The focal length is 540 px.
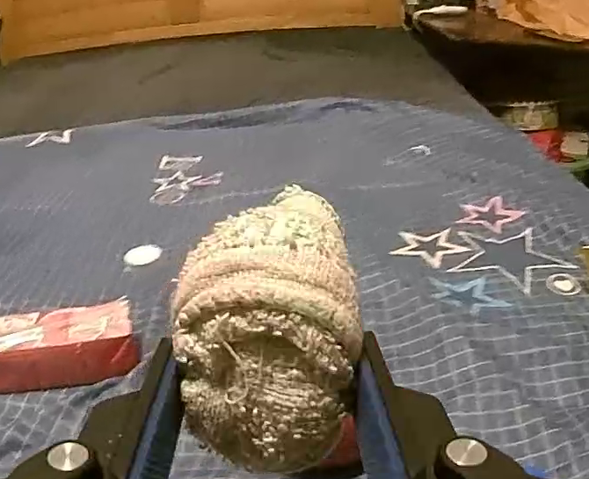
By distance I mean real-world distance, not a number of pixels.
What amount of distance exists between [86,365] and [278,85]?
0.93 metres

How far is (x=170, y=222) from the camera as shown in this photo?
60.6cm

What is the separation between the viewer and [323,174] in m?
0.69

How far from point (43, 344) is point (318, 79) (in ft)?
3.26

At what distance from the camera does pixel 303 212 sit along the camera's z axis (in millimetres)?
123

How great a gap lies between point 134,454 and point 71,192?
0.69 meters

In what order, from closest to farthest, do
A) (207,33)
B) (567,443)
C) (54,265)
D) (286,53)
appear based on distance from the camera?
(567,443), (54,265), (286,53), (207,33)

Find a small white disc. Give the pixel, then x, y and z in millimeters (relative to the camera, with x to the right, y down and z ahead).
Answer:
(141,255), at (-157, 17, 542)

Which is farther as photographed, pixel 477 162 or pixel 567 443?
pixel 477 162

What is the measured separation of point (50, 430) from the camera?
31.7 centimetres

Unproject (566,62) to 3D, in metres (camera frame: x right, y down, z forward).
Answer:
(0.744, -0.471, 1.272)

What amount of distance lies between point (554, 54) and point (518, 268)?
3.557 ft

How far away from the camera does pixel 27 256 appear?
546 mm

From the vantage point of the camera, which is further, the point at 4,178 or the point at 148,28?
the point at 148,28

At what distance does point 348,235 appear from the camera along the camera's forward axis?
0.55 metres

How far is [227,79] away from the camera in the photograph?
1.25m

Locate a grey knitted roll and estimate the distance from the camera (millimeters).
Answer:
(265, 330), 103 millimeters

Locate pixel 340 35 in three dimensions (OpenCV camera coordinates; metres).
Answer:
(0.153, -0.654, 1.643)

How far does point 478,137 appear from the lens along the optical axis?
2.597ft

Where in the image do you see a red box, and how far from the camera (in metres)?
(54, 347), 0.351 metres
